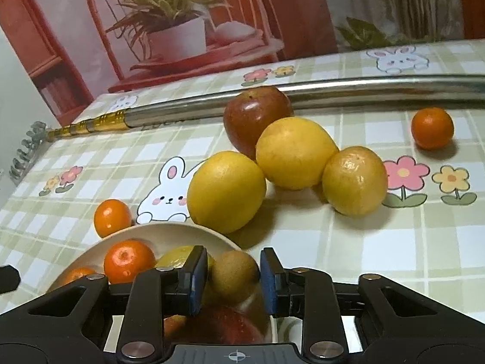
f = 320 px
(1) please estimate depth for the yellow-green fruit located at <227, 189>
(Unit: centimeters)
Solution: 22.0 cm
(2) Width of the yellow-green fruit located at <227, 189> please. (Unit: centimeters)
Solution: 5.3 cm
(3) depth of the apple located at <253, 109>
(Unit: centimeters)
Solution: 26.8 cm
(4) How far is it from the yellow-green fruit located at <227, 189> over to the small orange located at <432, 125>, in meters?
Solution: 0.167 m
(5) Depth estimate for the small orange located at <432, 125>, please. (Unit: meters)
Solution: 0.216 m
